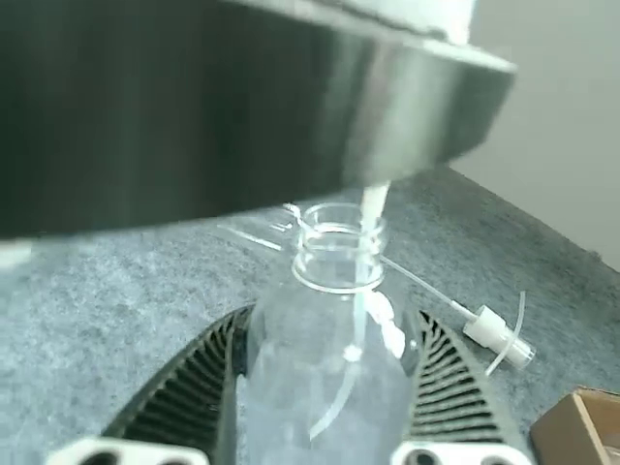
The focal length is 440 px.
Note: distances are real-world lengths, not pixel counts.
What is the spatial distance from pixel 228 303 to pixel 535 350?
8.29 inches

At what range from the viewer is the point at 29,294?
22.4cm

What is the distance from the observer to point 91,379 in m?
0.201

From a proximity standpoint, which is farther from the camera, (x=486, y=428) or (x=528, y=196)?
(x=528, y=196)

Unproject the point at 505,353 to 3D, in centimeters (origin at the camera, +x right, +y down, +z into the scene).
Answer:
(11.1, 7.2, 26.5)

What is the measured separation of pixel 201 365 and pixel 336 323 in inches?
1.18

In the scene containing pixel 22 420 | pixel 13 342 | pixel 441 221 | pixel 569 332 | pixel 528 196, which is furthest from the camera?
pixel 528 196

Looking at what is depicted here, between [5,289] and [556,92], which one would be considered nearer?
[5,289]

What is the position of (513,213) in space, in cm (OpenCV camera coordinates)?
(19.3, -2.0, 44.0)

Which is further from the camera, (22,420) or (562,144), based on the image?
(562,144)

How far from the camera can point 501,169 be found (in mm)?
450

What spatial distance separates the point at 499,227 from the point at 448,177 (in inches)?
3.09

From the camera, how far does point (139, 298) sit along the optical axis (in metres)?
0.240

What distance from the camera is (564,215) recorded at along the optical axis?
42.8 centimetres

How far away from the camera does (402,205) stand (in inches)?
15.55

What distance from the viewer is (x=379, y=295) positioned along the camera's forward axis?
0.093 metres

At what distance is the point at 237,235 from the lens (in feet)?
0.984

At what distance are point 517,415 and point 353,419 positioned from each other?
20.7cm

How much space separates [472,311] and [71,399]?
0.817ft

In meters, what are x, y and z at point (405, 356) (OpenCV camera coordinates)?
(0.018, 0.026, 0.093)

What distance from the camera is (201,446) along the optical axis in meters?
0.074

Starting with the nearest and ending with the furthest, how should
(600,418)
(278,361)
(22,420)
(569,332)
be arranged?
(278,361) → (22,420) → (600,418) → (569,332)

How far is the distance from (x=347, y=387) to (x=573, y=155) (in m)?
0.402
